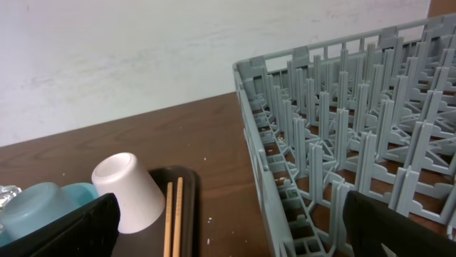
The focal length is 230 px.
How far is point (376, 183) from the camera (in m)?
0.281
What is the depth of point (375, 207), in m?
0.078
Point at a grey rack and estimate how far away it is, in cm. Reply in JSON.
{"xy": [363, 86], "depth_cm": 30.9}
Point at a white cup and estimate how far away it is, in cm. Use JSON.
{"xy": [121, 177], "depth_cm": 26.6}
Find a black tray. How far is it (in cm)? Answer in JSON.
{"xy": [141, 243], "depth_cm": 27.8}
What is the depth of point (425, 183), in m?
0.268
